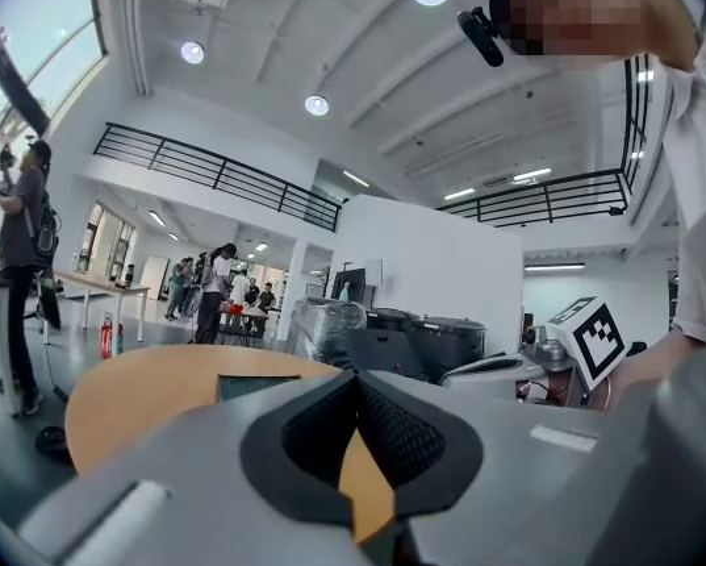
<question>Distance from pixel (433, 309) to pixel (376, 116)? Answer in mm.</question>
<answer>5617 millimeters</answer>
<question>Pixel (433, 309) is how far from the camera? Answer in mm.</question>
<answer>2441 millimeters</answer>
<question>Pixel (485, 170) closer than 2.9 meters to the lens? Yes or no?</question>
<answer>No</answer>
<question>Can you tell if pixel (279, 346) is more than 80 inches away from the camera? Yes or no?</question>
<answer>Yes</answer>
